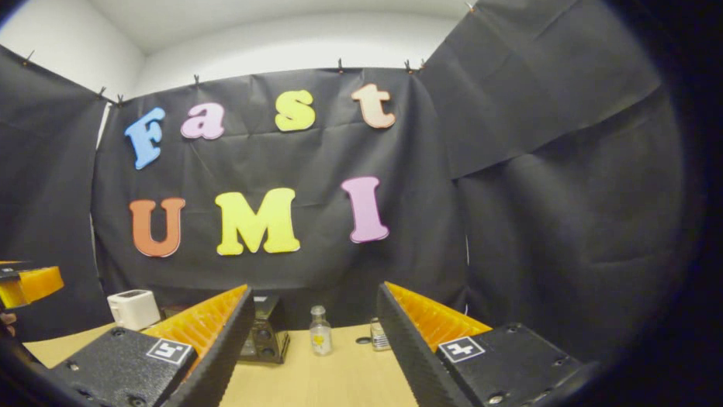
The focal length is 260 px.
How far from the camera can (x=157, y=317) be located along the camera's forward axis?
0.695m

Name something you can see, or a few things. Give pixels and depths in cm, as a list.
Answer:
- electric oven (264, 335): 51.9 cm

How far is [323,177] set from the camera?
40.55 inches

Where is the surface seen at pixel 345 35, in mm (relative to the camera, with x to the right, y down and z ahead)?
(-45, -1517, 1563)

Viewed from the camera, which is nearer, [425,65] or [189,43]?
[425,65]

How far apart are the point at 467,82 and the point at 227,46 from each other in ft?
5.921

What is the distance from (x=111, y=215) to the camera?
67.8cm

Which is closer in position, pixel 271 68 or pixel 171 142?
pixel 171 142

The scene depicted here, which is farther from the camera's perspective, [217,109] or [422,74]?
[422,74]

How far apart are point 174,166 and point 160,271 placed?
56.4 centimetres

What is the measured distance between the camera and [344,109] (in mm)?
1110

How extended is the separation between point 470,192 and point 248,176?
952mm

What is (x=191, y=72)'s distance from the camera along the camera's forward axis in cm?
132.5

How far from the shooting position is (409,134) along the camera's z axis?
3.708 ft

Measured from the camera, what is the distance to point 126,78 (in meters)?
1.083

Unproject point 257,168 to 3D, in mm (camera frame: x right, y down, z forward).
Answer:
(-445, -170, 992)

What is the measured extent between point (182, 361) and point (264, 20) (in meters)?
2.596

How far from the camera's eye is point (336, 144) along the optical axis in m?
1.059
